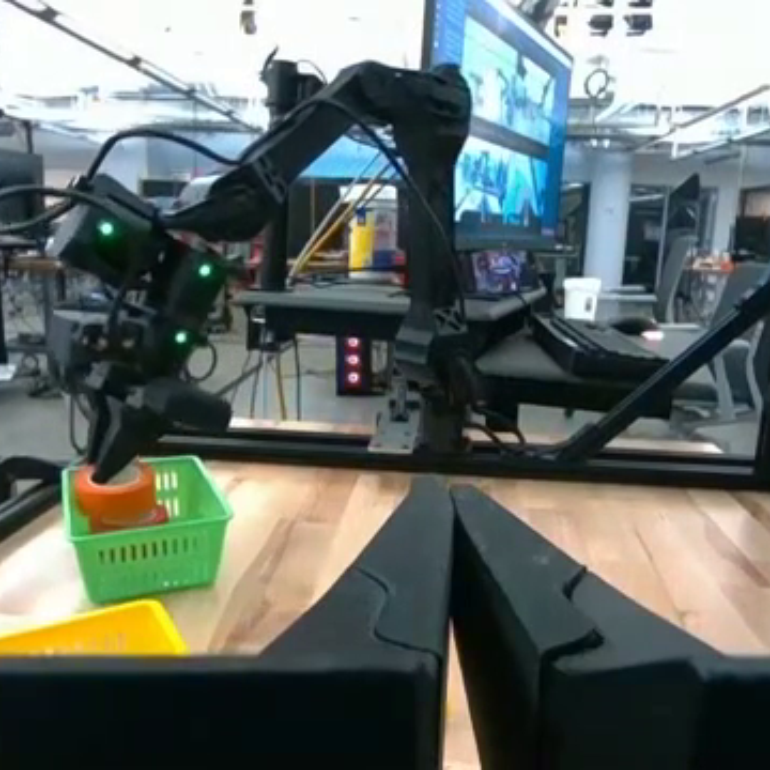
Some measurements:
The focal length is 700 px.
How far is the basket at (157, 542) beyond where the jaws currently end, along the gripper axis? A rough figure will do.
12 inches.
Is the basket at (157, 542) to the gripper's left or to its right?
Left.
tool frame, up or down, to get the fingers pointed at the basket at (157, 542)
Down.
